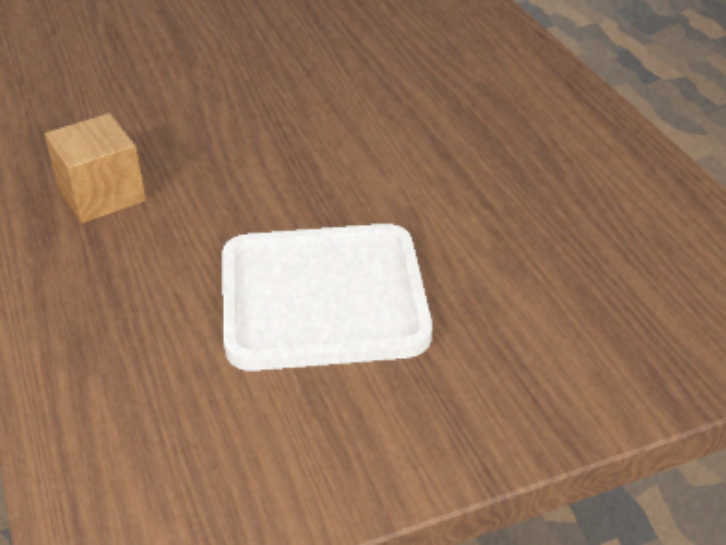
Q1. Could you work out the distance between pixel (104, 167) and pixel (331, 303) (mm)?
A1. 184

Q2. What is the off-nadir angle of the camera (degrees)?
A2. 48

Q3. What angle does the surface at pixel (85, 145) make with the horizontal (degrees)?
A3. 0

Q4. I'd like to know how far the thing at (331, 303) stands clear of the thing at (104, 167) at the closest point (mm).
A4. 86

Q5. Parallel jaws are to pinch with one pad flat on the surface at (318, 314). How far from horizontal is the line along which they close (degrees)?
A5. 90

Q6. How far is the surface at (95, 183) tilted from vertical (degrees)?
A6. 0

